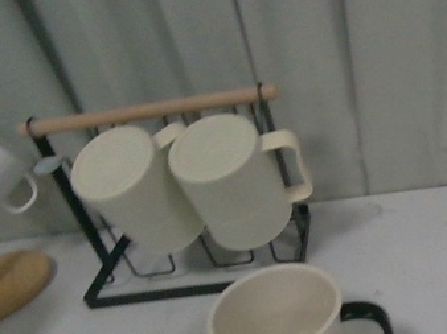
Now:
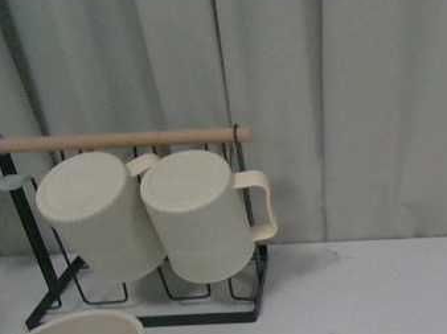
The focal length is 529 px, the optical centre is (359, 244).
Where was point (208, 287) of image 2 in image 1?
[250, 252]
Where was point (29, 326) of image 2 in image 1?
[88, 301]
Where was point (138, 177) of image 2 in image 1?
[165, 149]
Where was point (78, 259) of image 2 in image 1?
[124, 234]
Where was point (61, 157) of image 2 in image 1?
[95, 134]
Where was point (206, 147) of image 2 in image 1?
[234, 109]
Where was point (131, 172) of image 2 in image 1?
[159, 144]
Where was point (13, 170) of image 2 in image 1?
[51, 152]
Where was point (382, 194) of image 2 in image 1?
[423, 141]
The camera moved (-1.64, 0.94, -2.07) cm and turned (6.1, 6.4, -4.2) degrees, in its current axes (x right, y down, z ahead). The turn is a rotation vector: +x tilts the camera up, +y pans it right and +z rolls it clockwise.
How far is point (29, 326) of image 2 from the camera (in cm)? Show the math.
Same point in image 1: (88, 301)
Lens distortion: small
With the camera's turn undone = (88, 301) rotated by (-6.1, -6.4, 4.2) degrees = (-3, 341)
Shift in x = -3 - 29 = -32 px
Pixels from centre = -3 - 359 = -362 px
Depth = (focal length × move right - pixels from centre × move ahead) / shift = (529 × (-1.64) - (-362) × (-2.07)) / (-32) = (-867.56 - 749.34) / (-32) = -1616.9 / (-32) = 50.5 cm
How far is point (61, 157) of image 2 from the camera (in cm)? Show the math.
Same point in image 1: (95, 134)
Lens distortion: small
With the camera's turn undone = (95, 134) rotated by (-6.1, -6.4, 4.2) degrees = (30, 165)
Shift in x = 30 - 61 = -31 px
Pixels from centre = 30 - 359 = -329 px
Depth = (focal length × move right - pixels from centre × move ahead) / shift = (529 × (-1.64) - (-329) × (-2.07)) / (-31) = (-867.56 - 681.03) / (-31) = -1548.59 / (-31) = 50.0 cm
